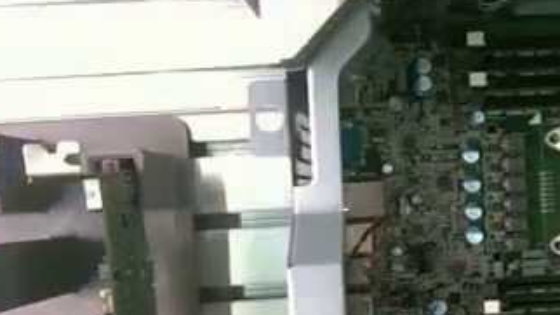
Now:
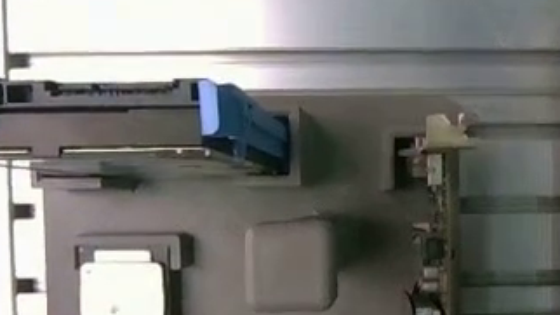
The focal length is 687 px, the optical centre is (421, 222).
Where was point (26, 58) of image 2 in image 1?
out of view
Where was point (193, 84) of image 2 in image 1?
out of view
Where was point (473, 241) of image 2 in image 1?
[212, 256]
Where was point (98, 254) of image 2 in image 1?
out of view
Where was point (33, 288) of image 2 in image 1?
out of view
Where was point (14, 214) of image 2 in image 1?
out of view
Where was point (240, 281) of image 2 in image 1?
out of view
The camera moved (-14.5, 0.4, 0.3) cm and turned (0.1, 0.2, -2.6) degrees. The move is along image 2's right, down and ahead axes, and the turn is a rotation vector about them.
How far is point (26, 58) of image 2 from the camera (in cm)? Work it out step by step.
Same point in image 1: out of view, so can't triangulate
Depth by eye ~ 36.4 cm
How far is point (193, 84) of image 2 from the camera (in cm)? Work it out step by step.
Same point in image 1: out of view, so can't triangulate
Depth by eye ~ 21.1 cm
